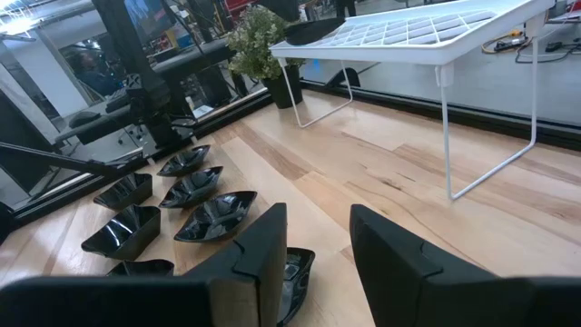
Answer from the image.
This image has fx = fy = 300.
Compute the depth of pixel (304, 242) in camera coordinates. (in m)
It's 0.302 metres away.
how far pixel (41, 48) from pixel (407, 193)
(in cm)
It's about 458.2 centimetres.
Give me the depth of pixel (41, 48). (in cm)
Maybe 343.4 centimetres.
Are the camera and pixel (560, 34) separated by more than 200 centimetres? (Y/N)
Y
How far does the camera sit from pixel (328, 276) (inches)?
10.2 inches.
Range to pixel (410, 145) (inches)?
Around 15.2 inches.
